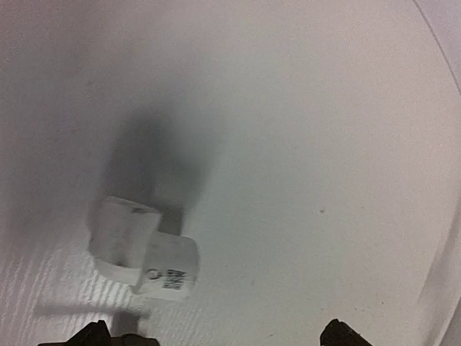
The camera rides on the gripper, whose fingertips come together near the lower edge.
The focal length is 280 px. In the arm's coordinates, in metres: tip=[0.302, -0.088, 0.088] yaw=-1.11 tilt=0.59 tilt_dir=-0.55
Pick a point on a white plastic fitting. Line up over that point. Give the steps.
White plastic fitting: pixel (157, 263)
Spot straight below the gripper: (171, 284)
Offset right in the image ~ -0.006 m
Offset up in the image ~ 0.012 m
Image right, in the arm's axes = (cos(yaw), sin(yaw)) = (cos(-1.11), sin(-1.11)) = (0.445, -0.896)
Image up, in the arm's axes = (-sin(yaw), cos(yaw)) = (0.896, 0.445)
Move = offset right * image right + offset up * image up = -0.006 * (0.445, -0.896) + 0.012 * (0.896, 0.445) = (0.008, 0.011) m
New position = tip + move = (0.302, -0.088) + (0.008, 0.011) = (0.310, -0.077) m
Distance to move = sqrt(0.008**2 + 0.011**2) = 0.014 m
Lined up before moving (within 0.02 m)? 0.014 < 0.02, so yes
